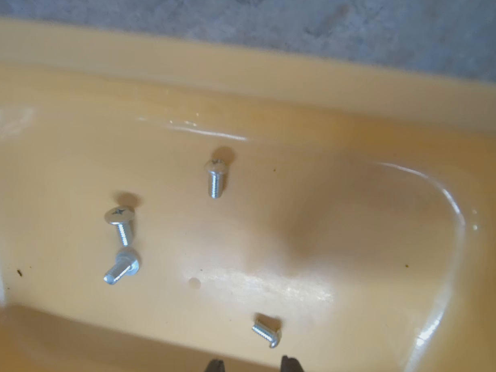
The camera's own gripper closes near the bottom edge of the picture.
How far should the hand move laterally to line up with the stray screw at <119, 215>? left: 0.060 m
Along the gripper's pointing direction, would the stray screw at <119, 215> lie beyond a 0.08 m advance? no
how much up/down does the arm need to go, in the end effector's frame, to face the stray screw at <119, 215> straight on up: 0.034 m
